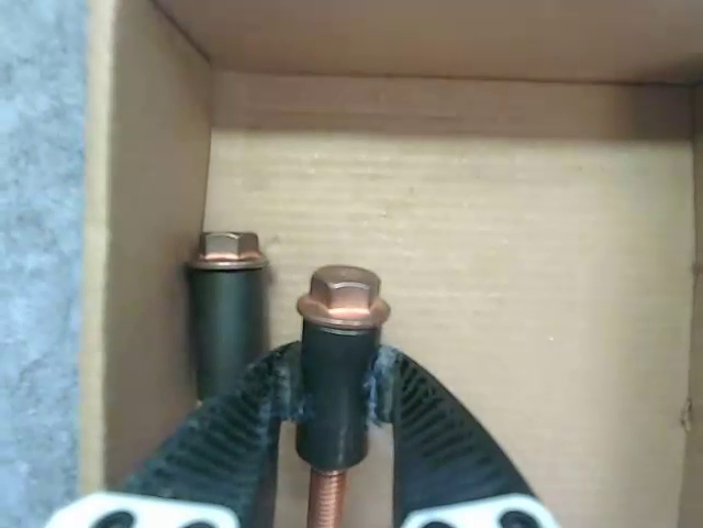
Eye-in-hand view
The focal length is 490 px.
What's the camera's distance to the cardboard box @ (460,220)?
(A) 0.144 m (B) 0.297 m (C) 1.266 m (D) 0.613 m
(A)
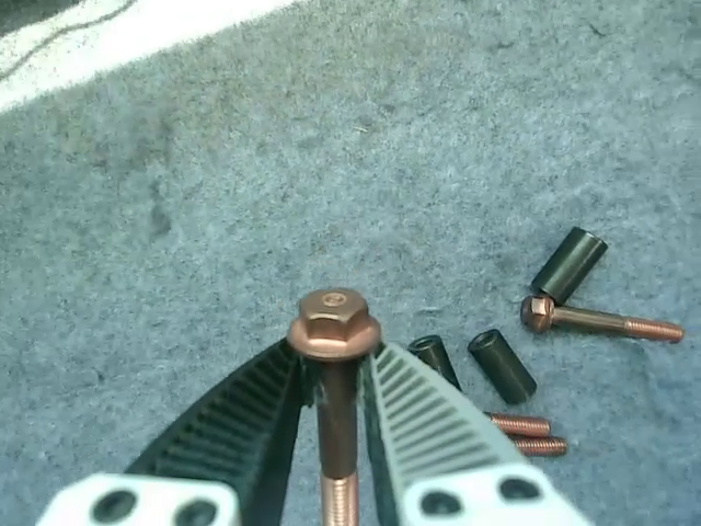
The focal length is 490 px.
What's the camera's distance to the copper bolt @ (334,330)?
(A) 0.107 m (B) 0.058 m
(A)
